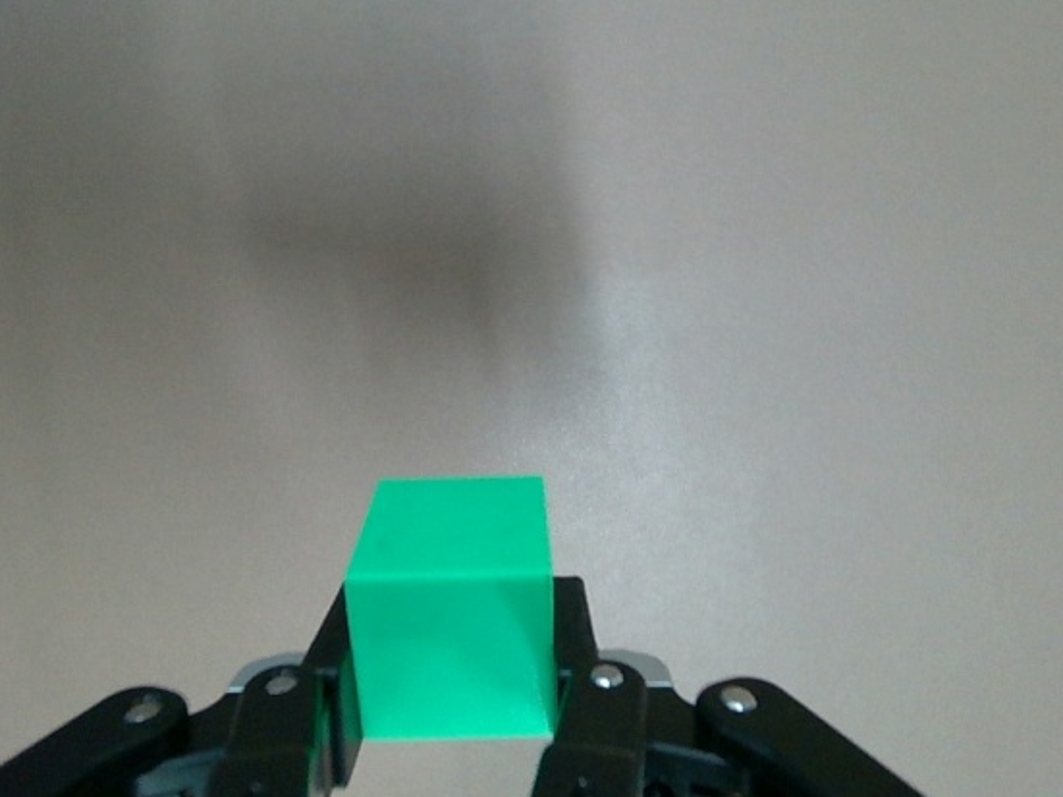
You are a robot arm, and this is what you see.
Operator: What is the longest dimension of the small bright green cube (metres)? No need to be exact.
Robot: Roughly 0.05 m.
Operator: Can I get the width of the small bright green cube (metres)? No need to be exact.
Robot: Roughly 0.03 m.
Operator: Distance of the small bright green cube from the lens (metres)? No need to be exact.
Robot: Roughly 0.12 m.
